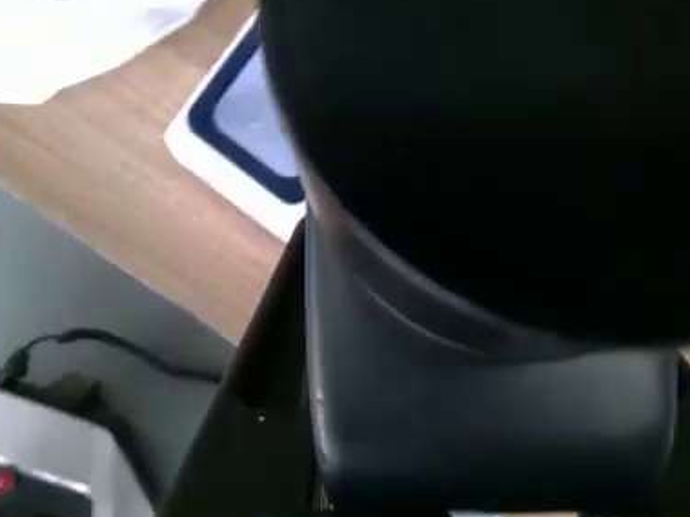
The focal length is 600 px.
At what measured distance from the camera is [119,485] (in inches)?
39.09

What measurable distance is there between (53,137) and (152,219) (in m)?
0.085

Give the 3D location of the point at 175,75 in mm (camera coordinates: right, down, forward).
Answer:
(-115, -125, 411)

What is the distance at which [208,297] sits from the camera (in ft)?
1.334

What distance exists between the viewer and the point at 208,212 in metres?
0.408

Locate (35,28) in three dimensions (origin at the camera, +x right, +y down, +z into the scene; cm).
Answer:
(-17.0, -12.7, 33.5)

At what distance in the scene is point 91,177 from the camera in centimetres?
40.6

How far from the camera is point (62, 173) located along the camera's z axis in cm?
40.5

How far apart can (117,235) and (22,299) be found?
2.695 feet

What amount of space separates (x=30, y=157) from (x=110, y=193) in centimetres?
5.7

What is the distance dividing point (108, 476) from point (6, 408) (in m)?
0.192

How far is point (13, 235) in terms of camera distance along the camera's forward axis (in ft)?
3.611

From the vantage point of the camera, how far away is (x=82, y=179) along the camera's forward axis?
0.406 m

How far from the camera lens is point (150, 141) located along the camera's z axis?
40.8 centimetres

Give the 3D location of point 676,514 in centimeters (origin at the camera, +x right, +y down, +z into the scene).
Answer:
(3.9, 3.0, 6.7)

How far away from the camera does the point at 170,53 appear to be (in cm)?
41.0
